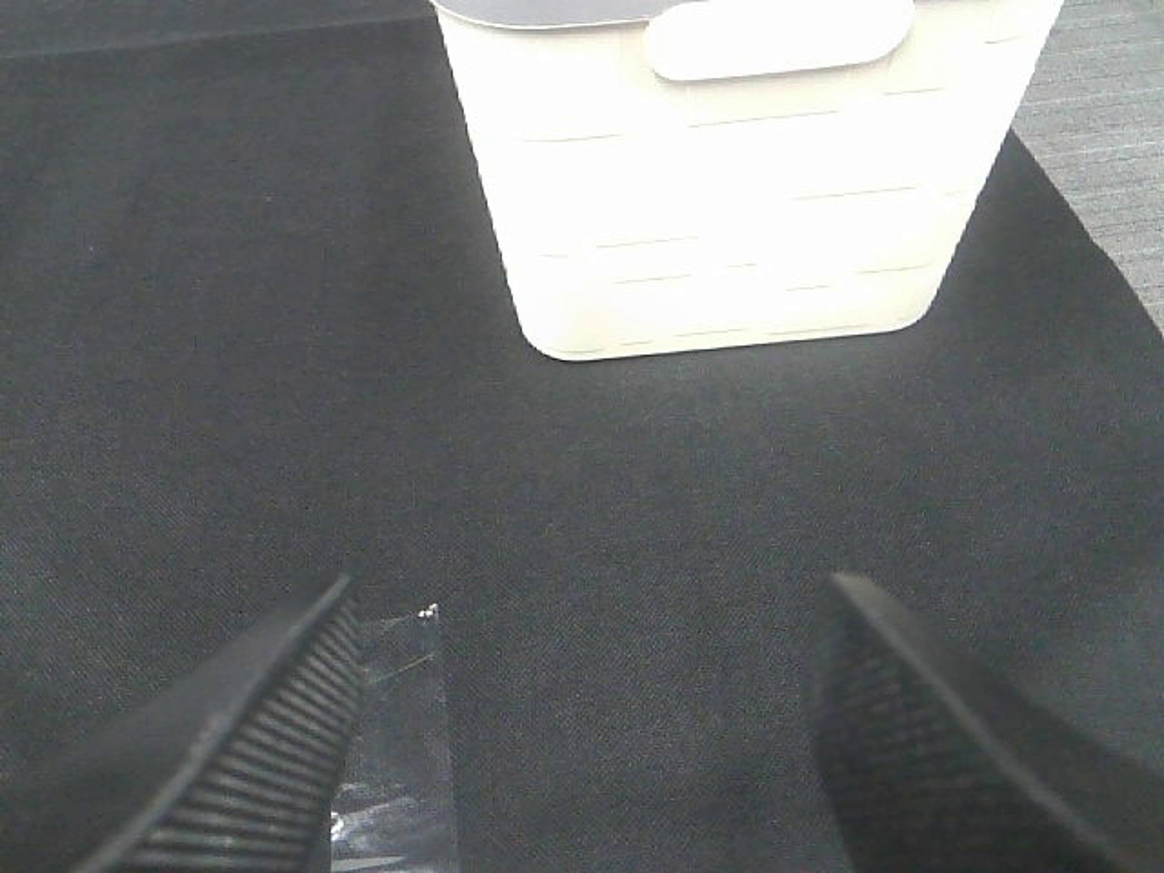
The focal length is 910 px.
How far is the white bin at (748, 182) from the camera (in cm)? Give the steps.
Physical size ≈ 21.0 cm
Edges: (481, 180), (984, 180)
Size in the image = 984 - 481 = 503 px
Distance from the camera = focal length * physical size / size in the image = 910 * 21.0 / 503 = 38.0 cm
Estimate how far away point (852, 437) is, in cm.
42.8
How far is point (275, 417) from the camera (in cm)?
45.0
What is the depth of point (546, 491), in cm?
41.7
